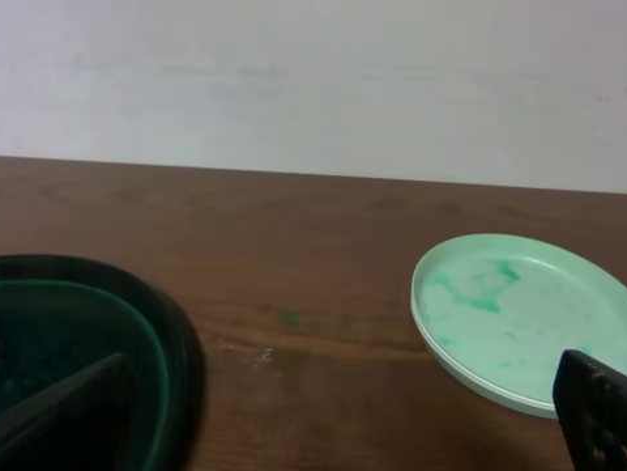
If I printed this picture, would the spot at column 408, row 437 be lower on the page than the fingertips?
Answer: Yes.
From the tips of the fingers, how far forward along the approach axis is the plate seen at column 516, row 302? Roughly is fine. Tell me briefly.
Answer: Looks like 24 cm.
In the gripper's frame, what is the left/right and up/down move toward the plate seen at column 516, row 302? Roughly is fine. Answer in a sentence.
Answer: The gripper should go 15 cm right and 13 cm down.
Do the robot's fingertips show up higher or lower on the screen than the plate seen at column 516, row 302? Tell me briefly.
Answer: In the photo, the robot's fingertips appear lower than the plate seen at column 516, row 302.
